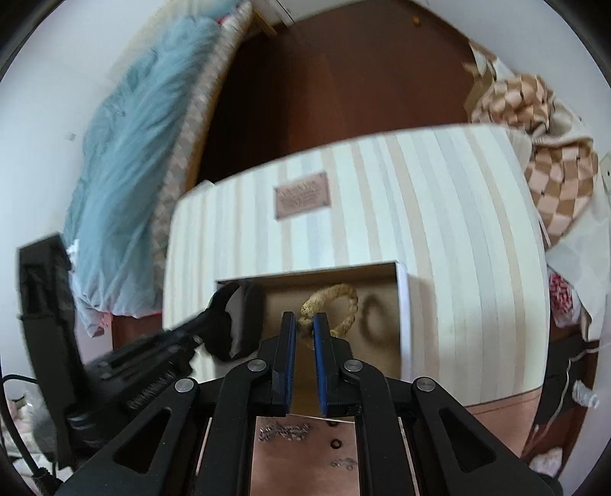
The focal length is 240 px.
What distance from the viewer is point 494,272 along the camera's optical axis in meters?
0.17

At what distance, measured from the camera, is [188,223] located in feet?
1.26

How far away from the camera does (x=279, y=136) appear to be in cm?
93.5

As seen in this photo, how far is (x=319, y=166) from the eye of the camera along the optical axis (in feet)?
0.90

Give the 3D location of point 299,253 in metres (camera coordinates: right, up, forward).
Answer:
(-0.005, 0.006, 0.267)

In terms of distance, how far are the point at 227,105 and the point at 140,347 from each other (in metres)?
1.55

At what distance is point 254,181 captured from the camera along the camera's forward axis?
32.1cm

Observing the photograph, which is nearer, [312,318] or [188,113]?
[312,318]

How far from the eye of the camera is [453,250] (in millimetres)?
190

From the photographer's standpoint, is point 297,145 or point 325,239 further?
point 297,145

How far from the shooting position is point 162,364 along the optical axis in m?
0.10

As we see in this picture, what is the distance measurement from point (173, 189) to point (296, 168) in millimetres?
370

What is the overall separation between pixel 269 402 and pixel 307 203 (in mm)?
238

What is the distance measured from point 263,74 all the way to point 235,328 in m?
1.56

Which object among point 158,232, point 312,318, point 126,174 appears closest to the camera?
point 312,318

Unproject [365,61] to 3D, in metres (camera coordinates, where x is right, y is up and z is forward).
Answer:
(0.298, 0.957, 0.806)

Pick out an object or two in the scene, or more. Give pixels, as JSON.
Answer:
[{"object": "woven bracelet", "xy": [346, 301]}]

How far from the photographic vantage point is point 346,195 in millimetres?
251
